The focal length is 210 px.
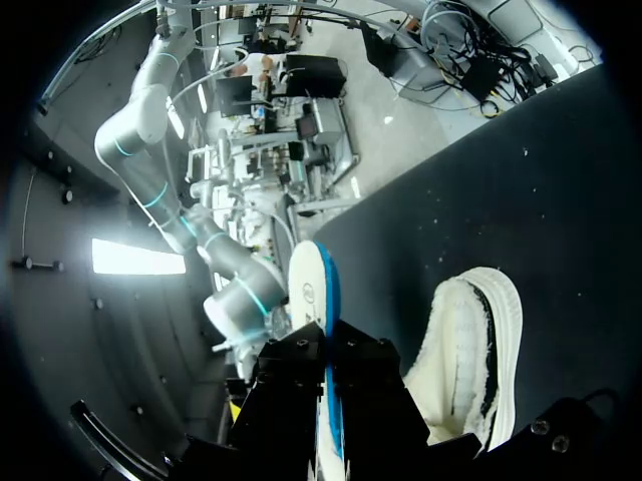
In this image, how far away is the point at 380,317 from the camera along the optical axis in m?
0.367

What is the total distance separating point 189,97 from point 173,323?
4.758m

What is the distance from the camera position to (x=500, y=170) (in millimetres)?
122

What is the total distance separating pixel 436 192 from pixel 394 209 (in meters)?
0.084

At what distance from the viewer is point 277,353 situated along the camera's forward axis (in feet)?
0.255

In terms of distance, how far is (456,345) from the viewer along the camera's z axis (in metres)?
0.176

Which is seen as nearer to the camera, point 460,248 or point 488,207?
point 488,207

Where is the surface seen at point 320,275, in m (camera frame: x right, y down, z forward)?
(-0.003, 0.015, 0.112)

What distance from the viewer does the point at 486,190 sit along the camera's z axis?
0.142 m

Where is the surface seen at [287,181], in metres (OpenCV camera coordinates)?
(-0.618, -1.015, 3.201)

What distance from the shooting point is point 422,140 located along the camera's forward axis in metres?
0.985

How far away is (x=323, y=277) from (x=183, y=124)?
16.364 feet

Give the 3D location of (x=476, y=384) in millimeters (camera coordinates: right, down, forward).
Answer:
(106, 98, 97)

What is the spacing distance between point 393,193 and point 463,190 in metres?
0.118

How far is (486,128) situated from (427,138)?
3.420ft

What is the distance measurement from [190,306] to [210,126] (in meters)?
4.251

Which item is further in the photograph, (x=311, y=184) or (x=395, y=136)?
(x=311, y=184)

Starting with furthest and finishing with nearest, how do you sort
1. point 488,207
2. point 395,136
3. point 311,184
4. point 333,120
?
point 311,184 > point 333,120 > point 395,136 > point 488,207

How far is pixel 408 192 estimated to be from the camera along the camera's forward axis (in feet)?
0.802

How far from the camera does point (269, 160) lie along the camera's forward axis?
11.331ft

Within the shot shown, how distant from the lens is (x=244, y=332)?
0.356 metres

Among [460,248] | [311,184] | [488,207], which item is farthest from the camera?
[311,184]

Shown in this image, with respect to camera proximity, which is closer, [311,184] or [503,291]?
[503,291]
